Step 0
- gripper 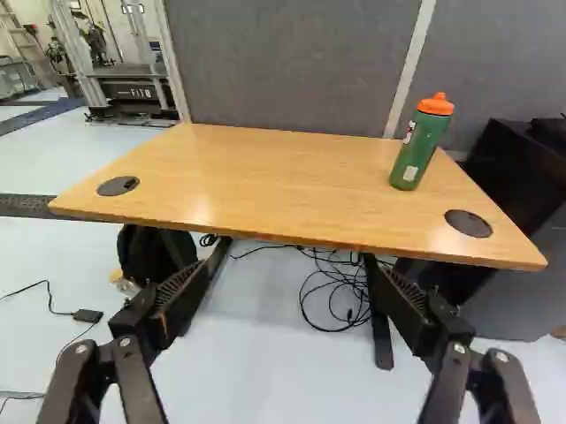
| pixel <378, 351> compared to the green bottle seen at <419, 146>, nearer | green bottle seen at <419, 146> |
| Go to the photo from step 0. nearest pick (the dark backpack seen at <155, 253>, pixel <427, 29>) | pixel <427, 29> |
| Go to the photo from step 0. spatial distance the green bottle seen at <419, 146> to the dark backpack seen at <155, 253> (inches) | 37 |
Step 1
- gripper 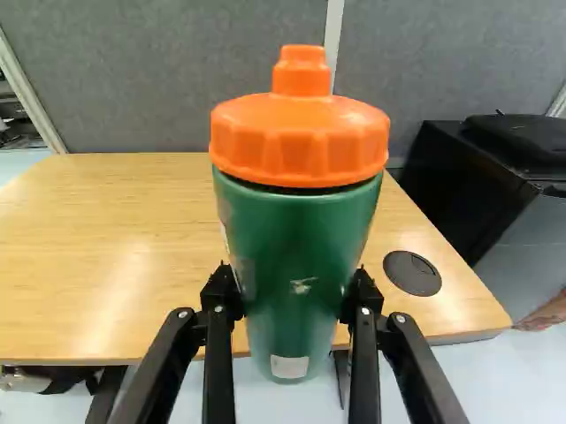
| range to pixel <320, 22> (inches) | 21 |
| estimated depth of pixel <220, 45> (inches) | 21 |
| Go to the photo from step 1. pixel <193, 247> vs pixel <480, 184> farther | pixel <480, 184> |
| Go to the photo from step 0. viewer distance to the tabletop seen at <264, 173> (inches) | 23 |
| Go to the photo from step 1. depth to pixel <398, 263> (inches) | 14 |
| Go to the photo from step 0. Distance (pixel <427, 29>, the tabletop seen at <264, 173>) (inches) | 26 |
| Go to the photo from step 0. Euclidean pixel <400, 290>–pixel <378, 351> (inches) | 34 |
